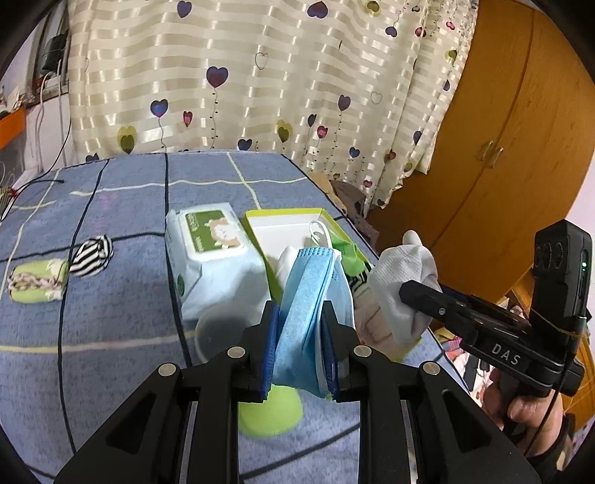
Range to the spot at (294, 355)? 10 centimeters
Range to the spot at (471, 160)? 68 centimeters
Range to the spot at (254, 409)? 14 centimeters
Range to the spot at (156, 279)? 24 centimeters
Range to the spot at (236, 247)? 23 centimeters
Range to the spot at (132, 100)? 35 centimeters
